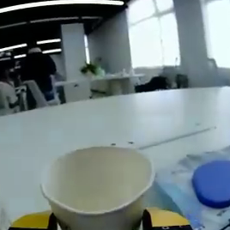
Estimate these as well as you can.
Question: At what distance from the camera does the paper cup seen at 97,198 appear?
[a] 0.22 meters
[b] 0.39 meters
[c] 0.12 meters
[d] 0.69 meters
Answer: c

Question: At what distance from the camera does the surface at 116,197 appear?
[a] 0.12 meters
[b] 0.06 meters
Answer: a

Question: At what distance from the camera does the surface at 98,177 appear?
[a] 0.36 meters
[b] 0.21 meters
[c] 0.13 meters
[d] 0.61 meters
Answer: c

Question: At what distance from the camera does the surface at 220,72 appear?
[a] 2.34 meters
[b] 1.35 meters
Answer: a

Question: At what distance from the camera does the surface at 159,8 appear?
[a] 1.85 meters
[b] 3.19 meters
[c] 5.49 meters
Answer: b

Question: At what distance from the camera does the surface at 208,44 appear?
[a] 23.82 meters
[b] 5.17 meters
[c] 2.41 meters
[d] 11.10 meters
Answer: c

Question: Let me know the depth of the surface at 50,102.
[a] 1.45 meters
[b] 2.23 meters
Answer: b

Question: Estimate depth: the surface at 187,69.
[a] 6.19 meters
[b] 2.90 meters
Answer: b

